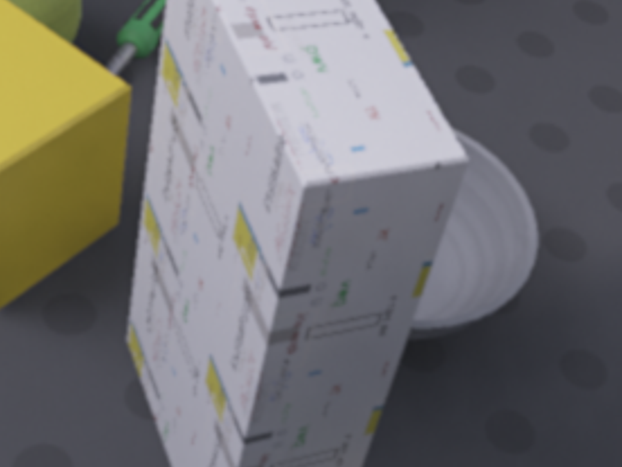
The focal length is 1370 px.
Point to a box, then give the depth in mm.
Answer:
(280, 231), 308 mm

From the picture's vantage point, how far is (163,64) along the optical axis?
37.3 centimetres

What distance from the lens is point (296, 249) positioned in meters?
0.305

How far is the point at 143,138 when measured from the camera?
53.2 cm

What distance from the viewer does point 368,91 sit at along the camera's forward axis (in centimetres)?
31.2

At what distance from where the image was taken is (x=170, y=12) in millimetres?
359

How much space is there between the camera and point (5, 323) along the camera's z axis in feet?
1.522

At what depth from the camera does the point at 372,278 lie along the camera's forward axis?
325 millimetres
